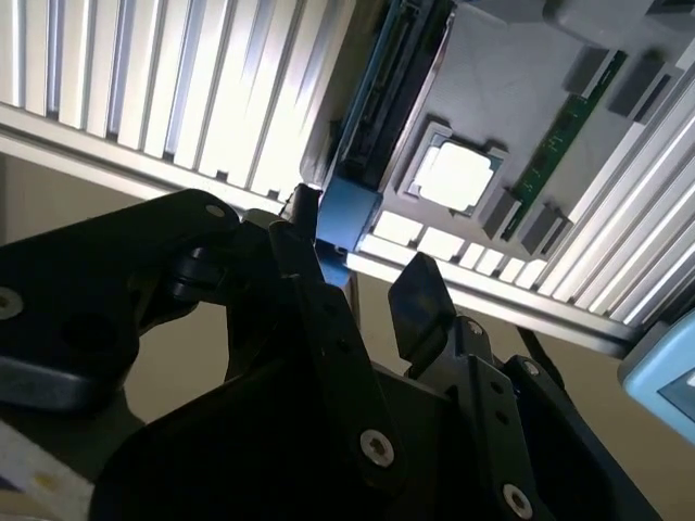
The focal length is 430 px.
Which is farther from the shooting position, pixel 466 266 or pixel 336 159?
pixel 466 266

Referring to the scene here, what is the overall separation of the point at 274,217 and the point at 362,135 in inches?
1.95

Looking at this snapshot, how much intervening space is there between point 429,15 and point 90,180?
296 mm

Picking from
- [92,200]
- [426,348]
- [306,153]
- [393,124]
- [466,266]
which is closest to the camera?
[426,348]

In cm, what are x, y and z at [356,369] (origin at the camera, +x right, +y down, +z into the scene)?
(0.2, 2.0, 7.9)

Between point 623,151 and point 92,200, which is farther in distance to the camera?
point 92,200

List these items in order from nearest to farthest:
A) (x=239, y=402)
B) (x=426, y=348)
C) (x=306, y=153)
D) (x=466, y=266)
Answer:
(x=239, y=402) < (x=426, y=348) < (x=306, y=153) < (x=466, y=266)

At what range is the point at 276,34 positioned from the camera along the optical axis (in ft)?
0.90

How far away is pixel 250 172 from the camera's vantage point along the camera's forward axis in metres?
0.32

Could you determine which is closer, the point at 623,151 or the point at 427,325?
the point at 427,325

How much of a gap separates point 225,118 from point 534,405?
274 millimetres

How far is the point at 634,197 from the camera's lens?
1.070 feet

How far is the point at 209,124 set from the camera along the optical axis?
0.30 m

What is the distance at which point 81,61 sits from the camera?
0.28 metres

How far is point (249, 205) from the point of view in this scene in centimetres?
33.6

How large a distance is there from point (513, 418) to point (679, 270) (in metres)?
0.37

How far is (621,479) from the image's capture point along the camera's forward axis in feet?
0.28

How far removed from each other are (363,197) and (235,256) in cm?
7.2

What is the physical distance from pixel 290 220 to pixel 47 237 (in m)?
0.06

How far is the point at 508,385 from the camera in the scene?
9.4cm

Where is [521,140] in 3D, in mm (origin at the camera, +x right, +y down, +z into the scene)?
(122, -82, 296)

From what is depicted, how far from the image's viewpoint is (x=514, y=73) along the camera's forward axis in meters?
0.27

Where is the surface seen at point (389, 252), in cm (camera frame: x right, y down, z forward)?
(3.6, -0.5, 35.9)
